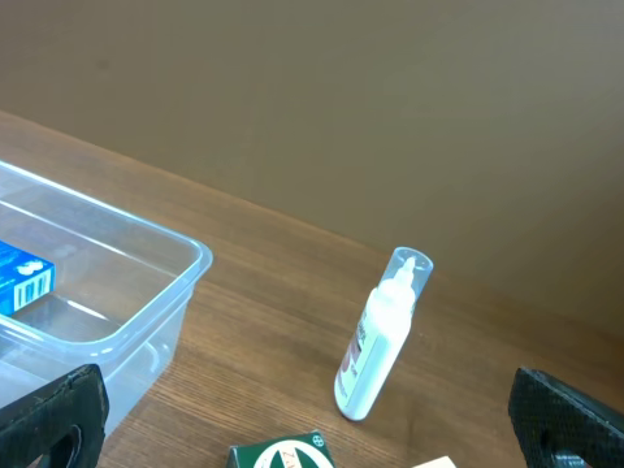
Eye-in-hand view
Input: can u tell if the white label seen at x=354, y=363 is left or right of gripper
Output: In this image, the white label seen at x=354, y=363 sits on the gripper's right.
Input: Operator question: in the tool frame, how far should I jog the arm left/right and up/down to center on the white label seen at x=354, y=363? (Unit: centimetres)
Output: The in-plane displacement from the gripper axis to the white label seen at x=354, y=363 amounts to 2.5 centimetres to the right and 15.4 centimetres down.
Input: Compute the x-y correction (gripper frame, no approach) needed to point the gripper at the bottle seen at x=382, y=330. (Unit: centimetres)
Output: The sideways and vertical offset from the gripper's axis to the bottle seen at x=382, y=330 is 4.3 centimetres to the right and 11.4 centimetres down.
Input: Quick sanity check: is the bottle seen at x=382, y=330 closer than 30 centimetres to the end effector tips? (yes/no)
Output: Yes
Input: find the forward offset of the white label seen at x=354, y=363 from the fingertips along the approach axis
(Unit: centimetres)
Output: Projected onto the approach axis, the distance from the fingertips to the white label seen at x=354, y=363 comes to 18.1 centimetres.
